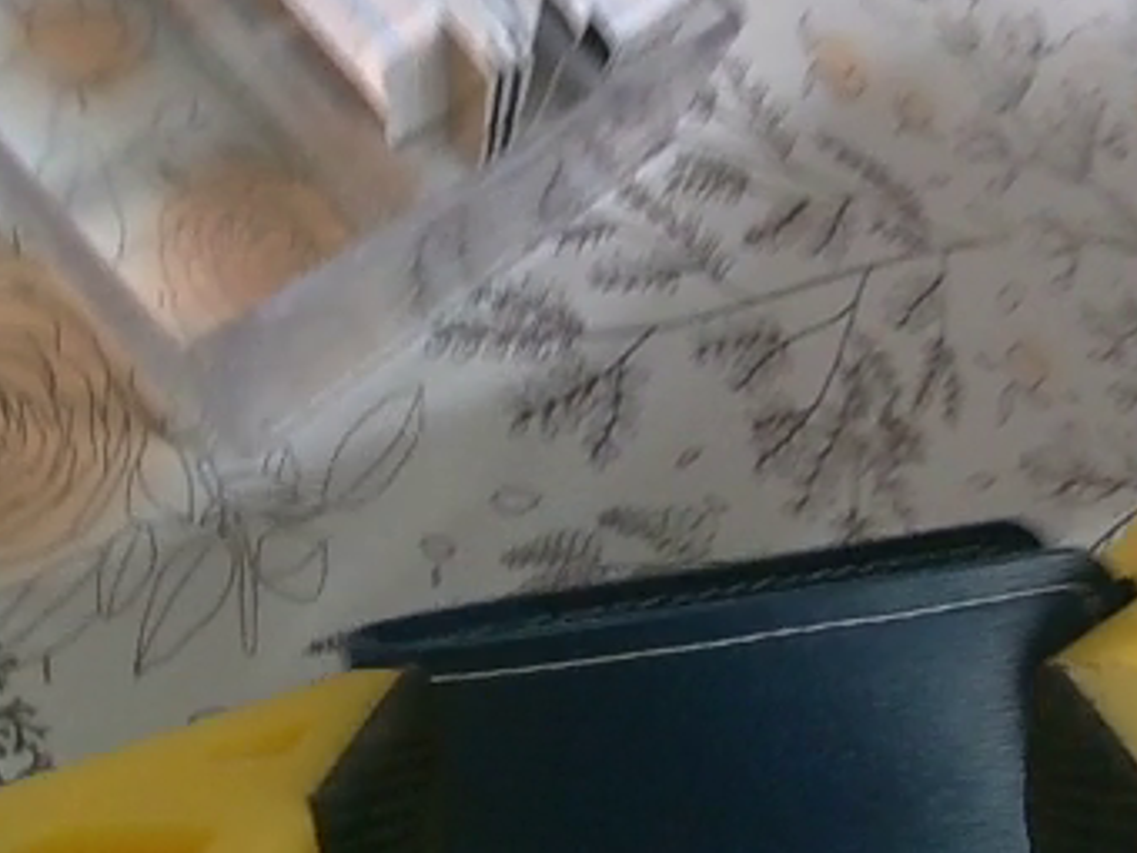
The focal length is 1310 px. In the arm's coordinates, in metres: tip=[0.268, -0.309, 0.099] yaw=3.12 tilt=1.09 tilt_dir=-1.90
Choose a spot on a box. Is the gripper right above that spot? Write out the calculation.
Box: pixel (115, 11)
Going straight down, the gripper lands at: (571, 786)
Error right in the image ≈ -0.054 m
Error up in the image ≈ 0.105 m
Image right, in the arm's axes = (cos(yaw), sin(yaw)) = (cos(3.12), sin(3.12)) = (-1.000, 0.022)
Image up, in the arm's axes = (-sin(yaw), cos(yaw)) = (-0.022, -1.000)
Move = error right · image right + error up · image up = -0.054 · (-1.000, 0.022) + 0.105 · (-0.022, -1.000) = (0.052, -0.106) m
Goal = tip + move = (0.268, -0.309) + (0.052, -0.106) = (0.320, -0.415) m
Length of the move = √(0.052² + (-0.106)²) = 0.118 m
Lined up (within 0.02 m)? 0.118 ≥ 0.02, so no
